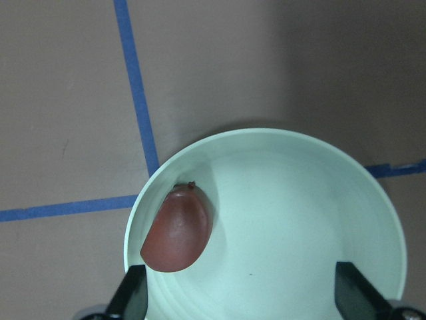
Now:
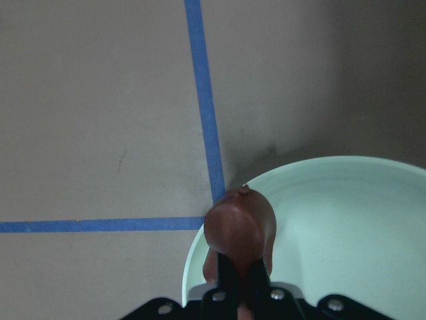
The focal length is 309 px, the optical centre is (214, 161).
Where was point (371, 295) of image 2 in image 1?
[282, 245]
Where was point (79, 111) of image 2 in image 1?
[23, 105]
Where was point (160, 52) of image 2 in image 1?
[97, 51]
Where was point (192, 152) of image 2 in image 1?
[129, 137]
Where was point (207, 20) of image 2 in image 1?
[135, 24]
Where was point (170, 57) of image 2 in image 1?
[106, 55]
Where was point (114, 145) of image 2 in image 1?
[57, 135]
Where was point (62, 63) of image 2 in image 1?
[5, 63]
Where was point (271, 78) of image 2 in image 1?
[191, 71]
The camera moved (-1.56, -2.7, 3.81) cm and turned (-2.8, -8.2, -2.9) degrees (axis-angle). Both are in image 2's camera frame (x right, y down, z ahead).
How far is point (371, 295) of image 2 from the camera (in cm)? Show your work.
In image 1: (282, 245)
Lens distortion: small
With the camera's turn undone = (282, 245) rotated by (2.8, 8.2, 2.9) degrees = (325, 237)
Disparity in y = 237 - 295 = -58 px
Pixels from centre = 237 - 161 = 76 px
Depth = (focal length × move down - pixels from centre × move ahead) / disparity = (309 × (-2.7) - 76 × 3.81) / (-58) = (-834.3 - 289.56) / (-58) = -1123.86 / (-58) = 19.4 cm
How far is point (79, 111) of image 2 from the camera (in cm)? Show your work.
In image 1: (23, 105)
Lens distortion: small
With the camera's turn undone = (23, 105) rotated by (2.8, 8.2, 2.9) degrees = (81, 86)
Disparity in y = 86 - 111 = -25 px
Pixels from centre = 86 - 161 = -75 px
Depth = (focal length × move down - pixels from centre × move ahead) / disparity = (309 × (-2.7) - (-75) × 3.81) / (-25) = (-834.3 - (-285.75)) / (-25) = -548.55 / (-25) = 21.9 cm
